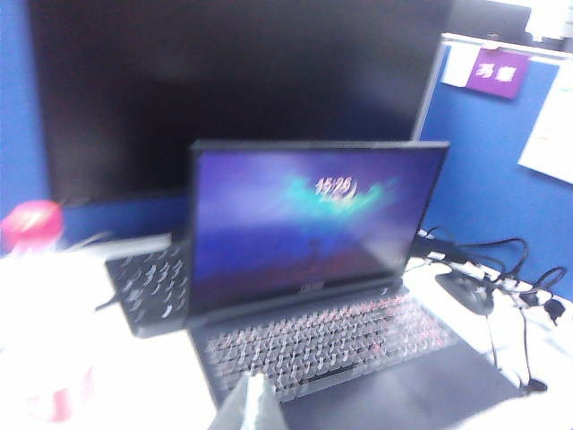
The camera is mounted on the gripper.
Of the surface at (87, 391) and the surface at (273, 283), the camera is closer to the surface at (87, 391).
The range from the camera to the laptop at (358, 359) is 19.8 inches.
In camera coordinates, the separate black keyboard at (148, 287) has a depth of 21.5 inches.
